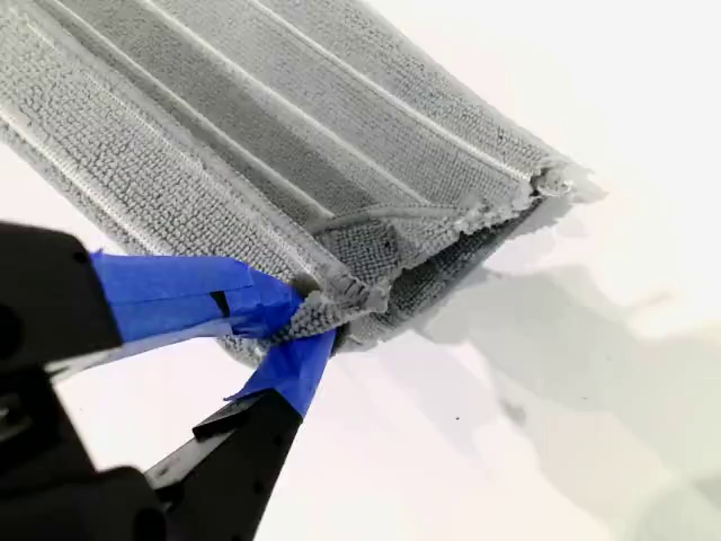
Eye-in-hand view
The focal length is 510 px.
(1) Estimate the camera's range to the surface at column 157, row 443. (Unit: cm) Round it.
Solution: The depth is 33cm.
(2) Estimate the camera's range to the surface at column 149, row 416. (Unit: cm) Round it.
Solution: The depth is 33cm.
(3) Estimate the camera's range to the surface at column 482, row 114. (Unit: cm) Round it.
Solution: The depth is 18cm.
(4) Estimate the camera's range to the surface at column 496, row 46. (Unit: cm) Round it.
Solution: The depth is 17cm.
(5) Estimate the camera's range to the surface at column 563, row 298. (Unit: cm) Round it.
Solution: The depth is 18cm.
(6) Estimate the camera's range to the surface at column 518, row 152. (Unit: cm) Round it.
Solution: The depth is 17cm.
